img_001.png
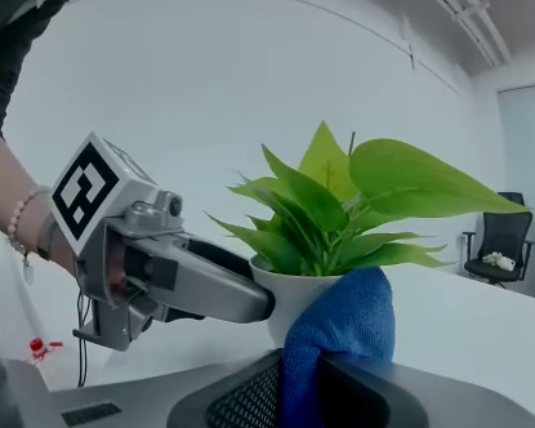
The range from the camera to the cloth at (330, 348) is 2.7 inches.
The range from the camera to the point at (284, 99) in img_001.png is 33.5 inches.
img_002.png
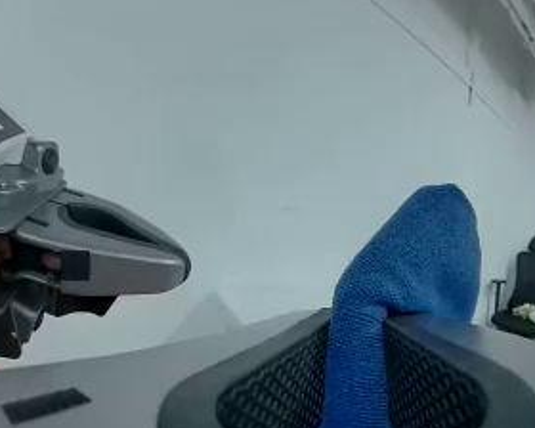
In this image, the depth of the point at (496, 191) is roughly 70.3 inches.
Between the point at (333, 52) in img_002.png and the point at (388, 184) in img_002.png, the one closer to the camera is the point at (333, 52) in img_002.png.
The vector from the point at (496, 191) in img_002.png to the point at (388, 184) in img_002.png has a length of 50.8 inches.
